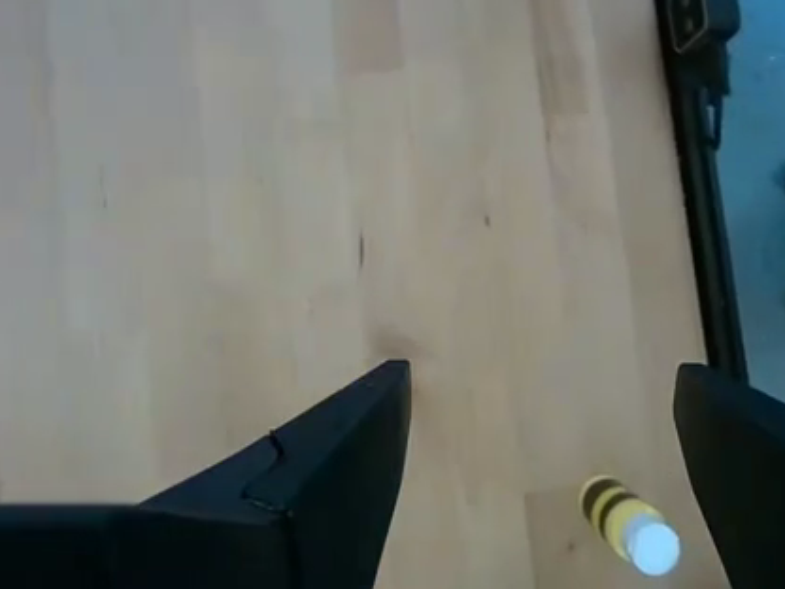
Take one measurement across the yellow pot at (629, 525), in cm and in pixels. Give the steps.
Actual size ≈ 3.3 cm
Opposite edges: (608, 546), (649, 505)
Apparent size = sqrt((649 - 608)^2 + (546 - 505)^2) = 58 px
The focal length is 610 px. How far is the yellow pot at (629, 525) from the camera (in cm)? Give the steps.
Distance = focal length * actual size / apparent size = 610 * 3.3 / 58 = 34.7 cm
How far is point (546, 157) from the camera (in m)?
0.44
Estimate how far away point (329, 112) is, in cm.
42.2
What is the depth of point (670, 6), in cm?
43.5
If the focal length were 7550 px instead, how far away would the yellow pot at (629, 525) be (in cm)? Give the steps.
Distance = focal length * actual size / apparent size = 7550 * 3.3 / 58 = 429.6 cm
